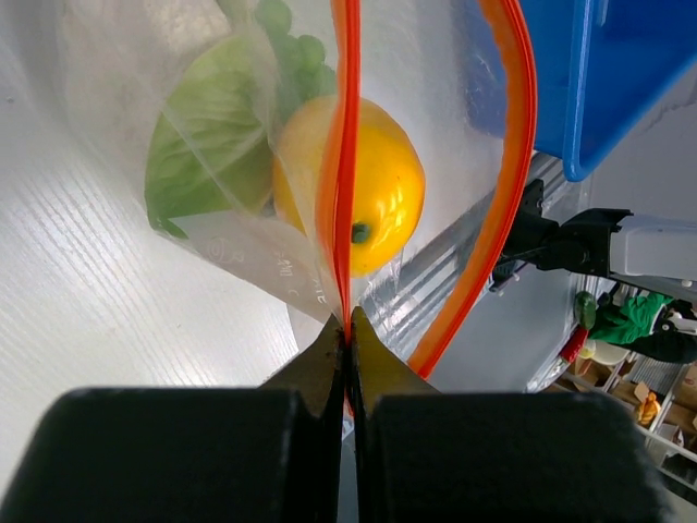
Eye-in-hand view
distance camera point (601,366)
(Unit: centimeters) Close to 391.1 cm.
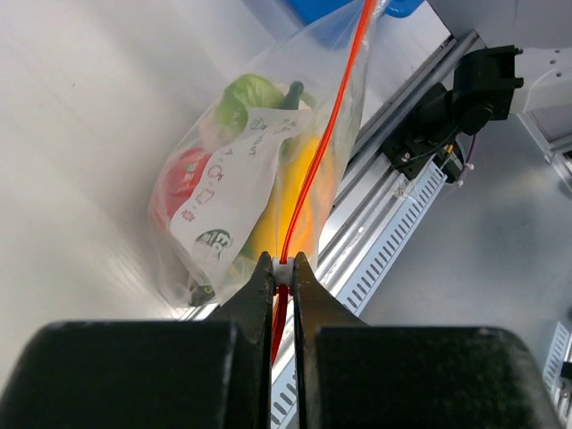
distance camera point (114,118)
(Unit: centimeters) Close to 34.8 cm.
